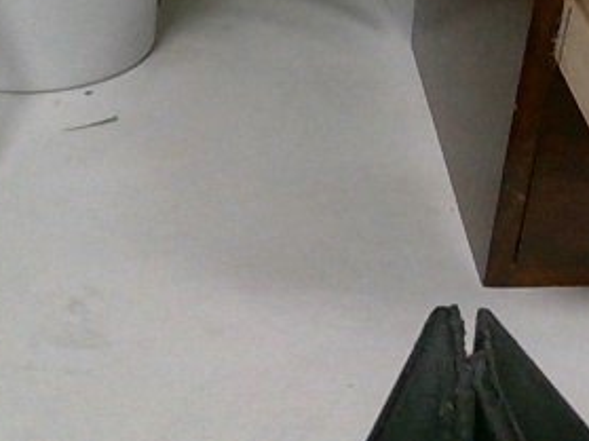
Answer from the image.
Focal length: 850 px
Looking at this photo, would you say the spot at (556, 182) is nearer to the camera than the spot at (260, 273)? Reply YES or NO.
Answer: YES
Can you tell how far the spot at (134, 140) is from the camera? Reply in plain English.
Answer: Looks like 480 mm.
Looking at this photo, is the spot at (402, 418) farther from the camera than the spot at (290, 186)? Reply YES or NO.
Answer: NO
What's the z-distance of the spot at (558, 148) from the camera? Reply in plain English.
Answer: The depth is 327 mm.
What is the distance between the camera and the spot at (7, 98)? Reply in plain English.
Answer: Around 519 mm.
